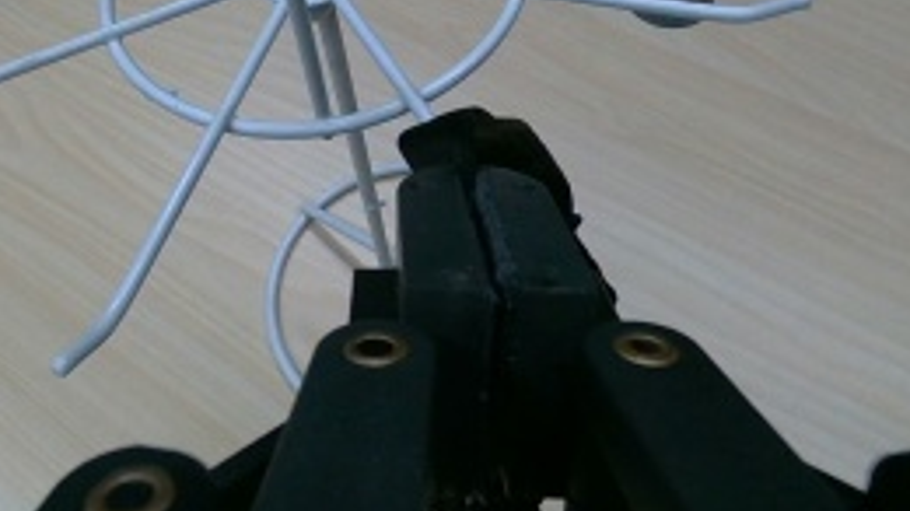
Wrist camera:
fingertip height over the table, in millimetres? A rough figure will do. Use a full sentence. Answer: The fingertips are 232 millimetres off the table.
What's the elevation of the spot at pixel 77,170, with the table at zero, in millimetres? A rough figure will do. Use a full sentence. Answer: The spot at pixel 77,170 is 0 millimetres above the table.
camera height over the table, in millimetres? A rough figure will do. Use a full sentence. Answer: The lens's height over the table is 332 millimetres.
